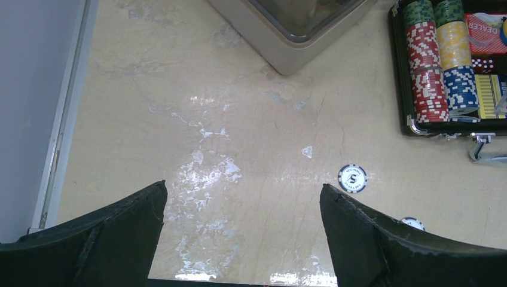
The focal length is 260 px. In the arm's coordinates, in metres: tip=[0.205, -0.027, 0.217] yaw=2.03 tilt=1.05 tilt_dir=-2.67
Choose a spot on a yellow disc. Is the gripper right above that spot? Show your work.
Yellow disc: pixel (453, 31)
Going straight down, the gripper lands at: (251, 195)
Gap right in the picture ~ 0.278 m
Gap up in the picture ~ 0.224 m
Picture right, in the arm's axes = (cos(yaw), sin(yaw)) = (cos(2.03), sin(2.03)) = (-0.443, 0.896)
Picture up, in the arm's axes = (-sin(yaw), cos(yaw)) = (-0.896, -0.443)
Move = gap right * picture right + gap up * picture up = 0.278 * (-0.443, 0.896) + 0.224 * (-0.896, -0.443) = (-0.324, 0.150) m
Target = tip + move = (0.205, -0.027) + (-0.324, 0.150) = (-0.119, 0.123) m
Length of the move = sqrt((-0.324)**2 + 0.150**2) = 0.357 m
Lined up (within 0.02 m)? 0.357 >= 0.02, so no
